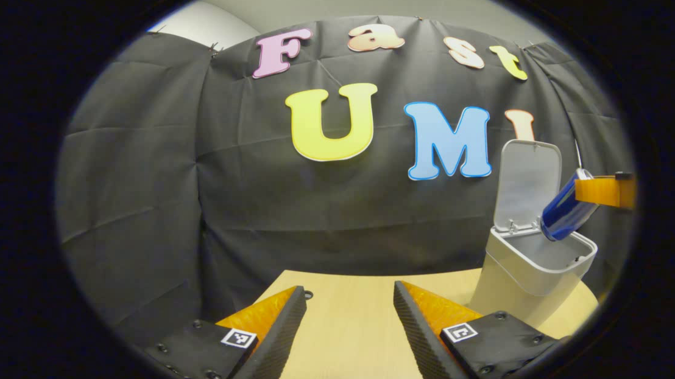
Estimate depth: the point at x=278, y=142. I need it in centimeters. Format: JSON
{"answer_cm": 68.5}
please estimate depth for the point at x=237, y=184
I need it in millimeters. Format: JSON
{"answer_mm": 730}
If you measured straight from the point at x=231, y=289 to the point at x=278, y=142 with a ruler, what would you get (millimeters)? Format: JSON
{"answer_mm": 899}
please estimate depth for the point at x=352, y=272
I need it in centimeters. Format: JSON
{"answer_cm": 69.8}
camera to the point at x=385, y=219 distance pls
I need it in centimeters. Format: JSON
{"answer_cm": 65.9}
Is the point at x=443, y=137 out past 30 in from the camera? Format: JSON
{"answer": false}
